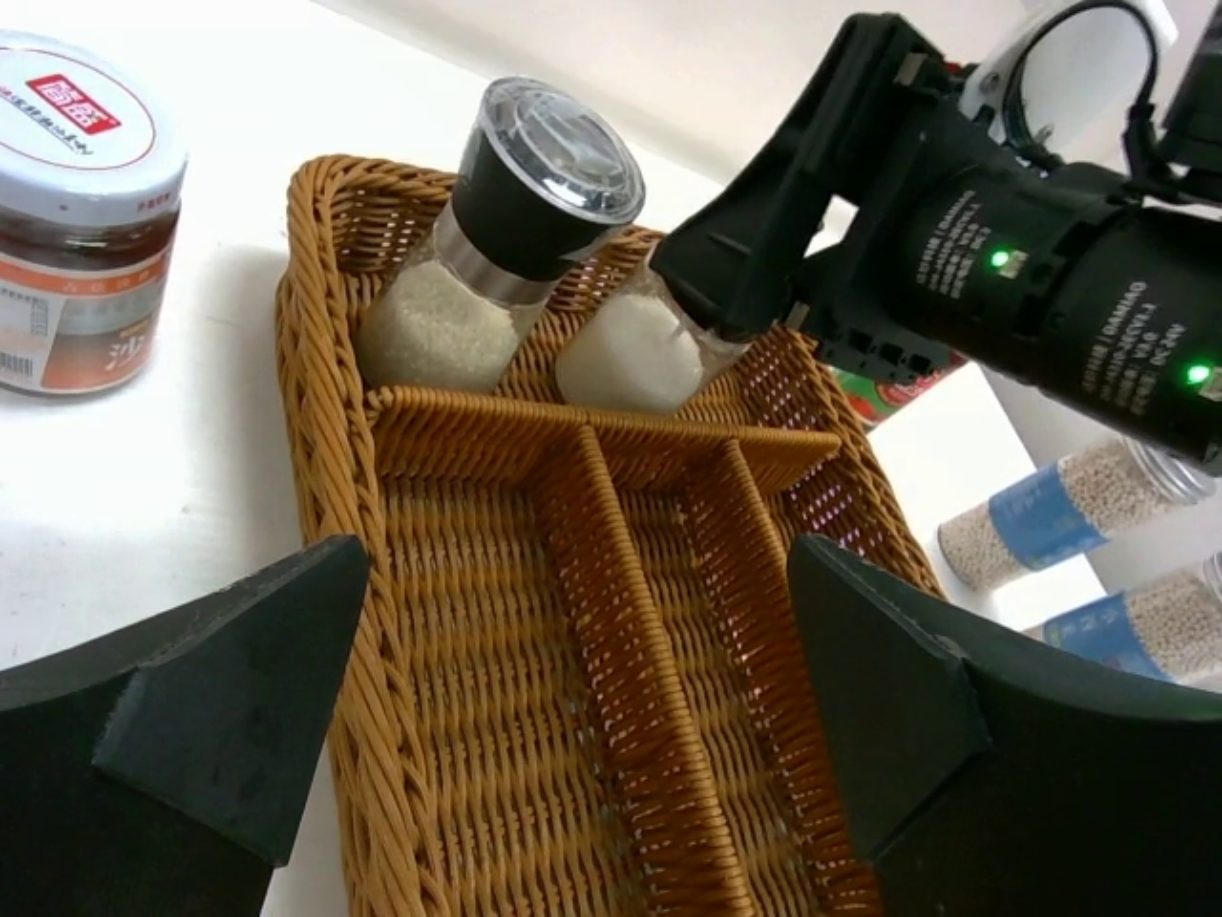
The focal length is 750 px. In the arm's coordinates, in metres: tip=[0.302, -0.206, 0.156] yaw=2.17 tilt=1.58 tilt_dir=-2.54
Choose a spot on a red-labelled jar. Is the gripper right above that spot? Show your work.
Red-labelled jar: pixel (90, 151)
Spot straight below the gripper: (414, 695)
Gap right in the image ≈ -0.126 m
Gap up in the image ≈ 0.109 m
Image right, in the arm's axes = (cos(yaw), sin(yaw)) = (cos(2.17), sin(2.17)) = (-0.564, 0.826)
Image up, in the arm's axes = (-sin(yaw), cos(yaw)) = (-0.826, -0.564)
Move = gap right × image right + gap up × image up = -0.126 × (-0.564, 0.826) + 0.109 × (-0.826, -0.564) = (-0.019, -0.166) m
New position = tip + move = (0.302, -0.206) + (-0.019, -0.166) = (0.283, -0.372) m
Distance to move = √((-0.019)² + (-0.166)²) = 0.167 m
Lined up (within 0.02 m)? 0.167 ≥ 0.02, so no
